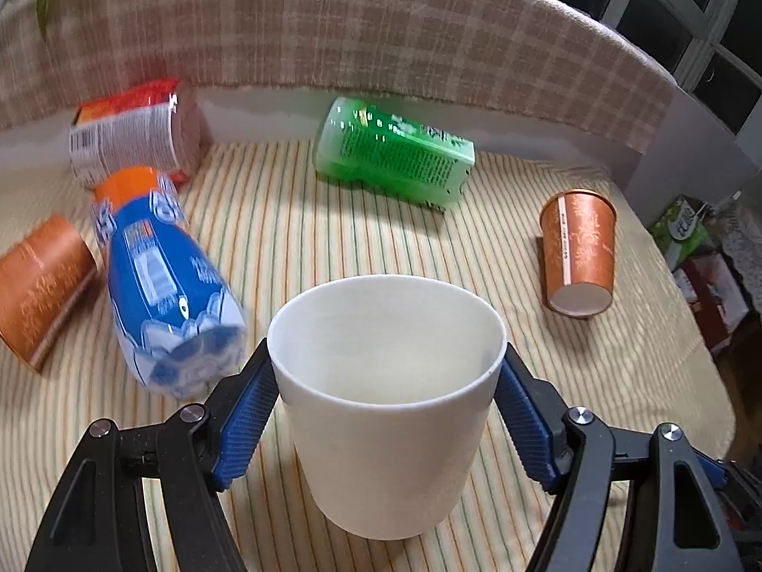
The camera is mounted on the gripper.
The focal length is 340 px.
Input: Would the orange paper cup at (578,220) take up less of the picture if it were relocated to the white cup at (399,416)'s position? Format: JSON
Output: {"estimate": "no"}
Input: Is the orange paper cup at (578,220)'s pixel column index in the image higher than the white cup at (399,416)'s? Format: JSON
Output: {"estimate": "yes"}
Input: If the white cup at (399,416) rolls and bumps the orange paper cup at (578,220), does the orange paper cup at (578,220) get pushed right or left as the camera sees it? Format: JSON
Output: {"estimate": "right"}
